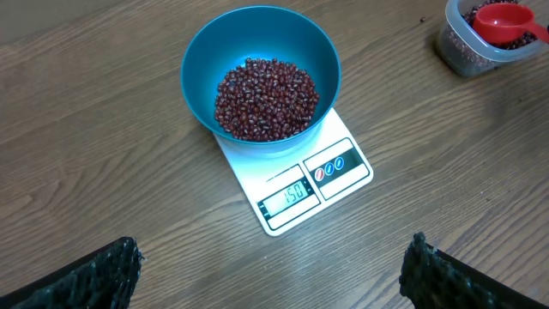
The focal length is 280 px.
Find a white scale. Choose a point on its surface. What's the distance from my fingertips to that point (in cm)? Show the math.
Where the fingertips would meet: at (273, 254), depth ≈ 9.5 cm
White scale: at (296, 176), depth ≈ 34.0 cm
Ahead = object depth - fingertip depth = 34.0 - 9.5 = 24.5 cm
Right of the fingertips ≈ 2.6 cm
Down from the fingertips ≈ -0.8 cm
Straight-line distance = √(ahead² + right² + down²) = √(24.5² + 2.6² + (-0.8)²) = 24.7 cm
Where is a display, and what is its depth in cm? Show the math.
Pixel: (294, 193)
Edges: (267, 208), (304, 187)
Size in pixels = √((304 - 267)² + (208 - 187)²) = 43 px
Physical size ≈ 5.1 cm
Distance from the camera = focal length × physical size / size in pixels = 280 × 5.1 / 43 = 33.2 cm
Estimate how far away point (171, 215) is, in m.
0.344
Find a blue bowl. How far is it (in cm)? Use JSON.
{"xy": [266, 33], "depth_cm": 34.1}
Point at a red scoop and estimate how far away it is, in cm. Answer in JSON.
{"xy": [503, 20], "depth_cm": 39.1}
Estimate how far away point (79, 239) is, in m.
0.334
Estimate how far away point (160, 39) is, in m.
0.428
